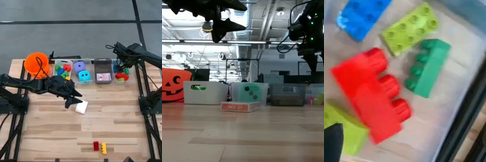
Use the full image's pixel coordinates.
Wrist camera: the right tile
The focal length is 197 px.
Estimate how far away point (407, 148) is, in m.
0.275
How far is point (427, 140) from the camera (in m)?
0.278
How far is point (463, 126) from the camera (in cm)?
27.4
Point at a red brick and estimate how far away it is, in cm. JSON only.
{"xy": [372, 101], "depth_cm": 20.4}
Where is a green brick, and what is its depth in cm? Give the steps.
Pixel: (427, 64)
Edge pixels: (417, 94), (437, 39)
Apparent size = √((437 - 417)² + (94 - 39)²) = 59 px
True size ≈ 6.4 cm
Depth = focal length × true size / apparent size = 197 × 6.4 / 59 = 21.4 cm
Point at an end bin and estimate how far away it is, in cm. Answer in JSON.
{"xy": [469, 80], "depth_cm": 27.2}
